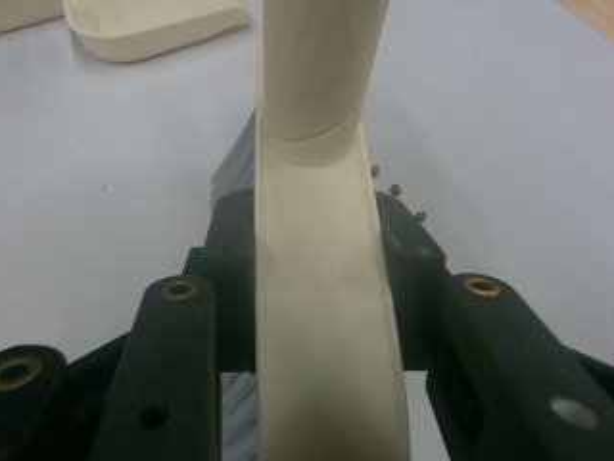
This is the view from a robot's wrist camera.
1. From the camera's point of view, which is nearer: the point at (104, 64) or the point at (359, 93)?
Closer: the point at (359, 93)
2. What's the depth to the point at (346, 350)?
About 74 mm from the camera.
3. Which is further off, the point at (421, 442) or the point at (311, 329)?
The point at (421, 442) is the more distant one.
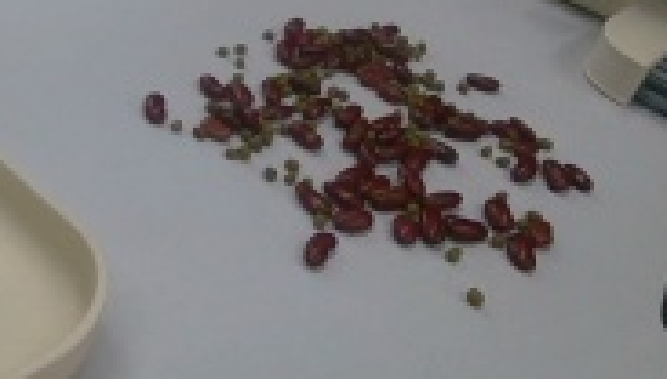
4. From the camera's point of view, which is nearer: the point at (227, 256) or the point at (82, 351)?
Closer: the point at (82, 351)
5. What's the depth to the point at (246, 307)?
About 231 mm from the camera.
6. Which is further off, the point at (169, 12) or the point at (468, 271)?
The point at (169, 12) is the more distant one.
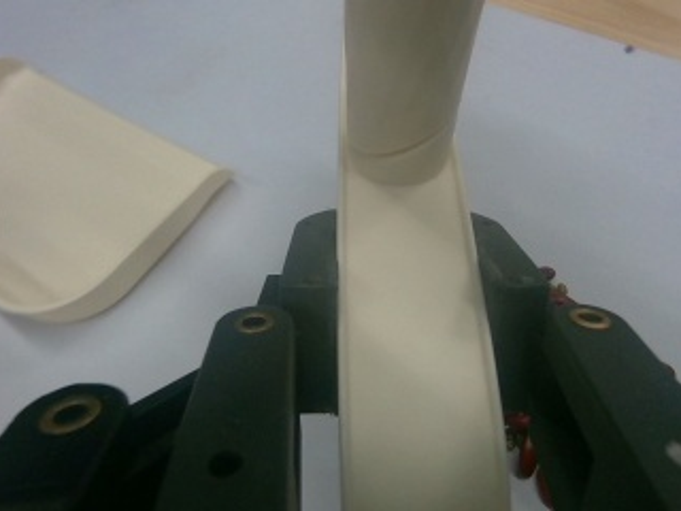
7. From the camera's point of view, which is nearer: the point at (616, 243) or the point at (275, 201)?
Closer: the point at (616, 243)
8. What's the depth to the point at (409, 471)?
About 66 mm from the camera.
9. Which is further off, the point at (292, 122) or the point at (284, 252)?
The point at (292, 122) is the more distant one.
